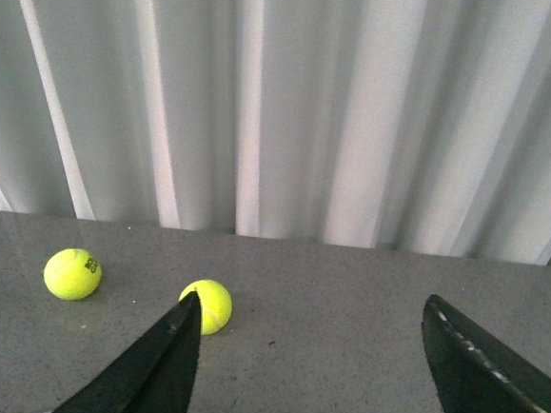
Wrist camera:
The distance from the camera to the spot at (403, 216) is 670 mm.
Depth-wise, of the spot at (28, 357) and the spot at (133, 93), the nearer is the spot at (28, 357).
The spot at (128, 158) is at a depth of 649 mm.
In camera coordinates, the spot at (305, 283) has a depth of 576 mm.
The straight-line distance between the spot at (305, 283) and the spot at (446, 148) is 301 mm.
